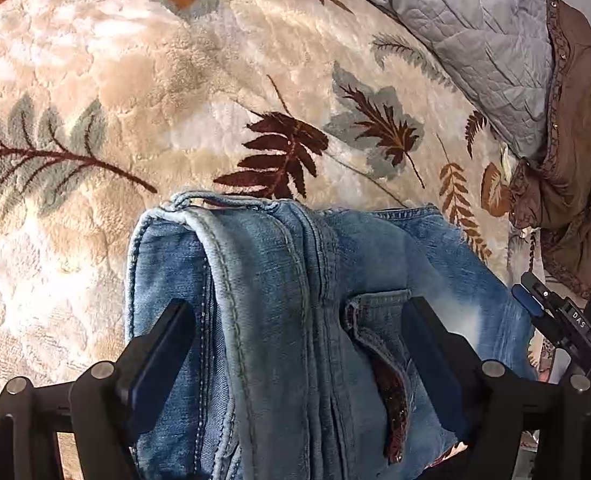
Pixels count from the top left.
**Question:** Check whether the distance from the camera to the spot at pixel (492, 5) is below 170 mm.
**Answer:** no

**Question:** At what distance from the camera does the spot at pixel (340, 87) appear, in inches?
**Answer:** roughly 10.8 in

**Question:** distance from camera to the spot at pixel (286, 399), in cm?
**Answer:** roughly 10.7 cm

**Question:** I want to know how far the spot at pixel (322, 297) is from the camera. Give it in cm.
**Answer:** roughly 14.1 cm

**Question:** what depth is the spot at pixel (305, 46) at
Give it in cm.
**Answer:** roughly 25.4 cm

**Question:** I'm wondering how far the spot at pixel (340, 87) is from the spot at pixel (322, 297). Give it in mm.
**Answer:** roughly 212 mm

